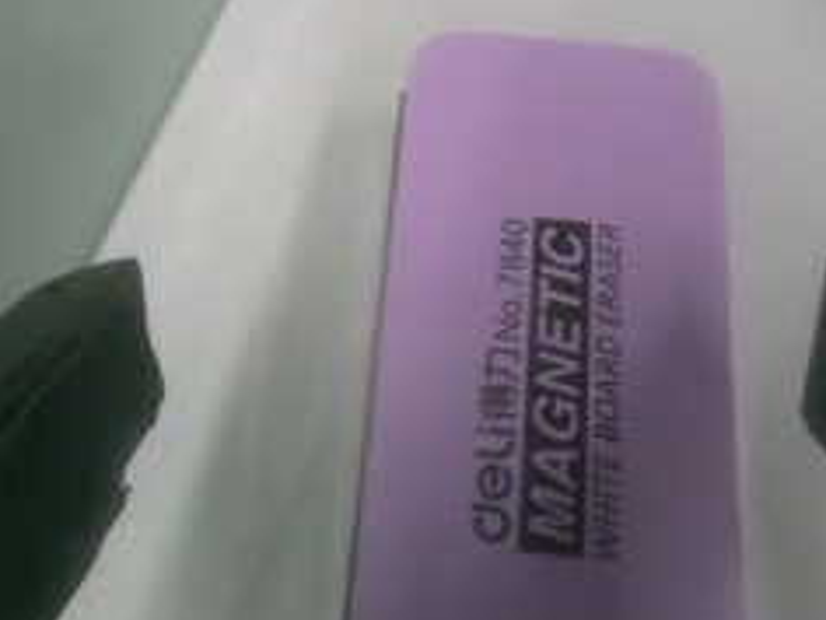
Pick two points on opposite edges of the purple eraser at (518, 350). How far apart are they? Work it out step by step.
Physical size ≈ 4.9 cm
Opposite edges: (379, 350), (726, 350)
Size in the image = 726 - 379 = 347 px
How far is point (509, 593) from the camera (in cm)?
9.5
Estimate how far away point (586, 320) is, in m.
0.108
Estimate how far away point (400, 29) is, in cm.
15.6
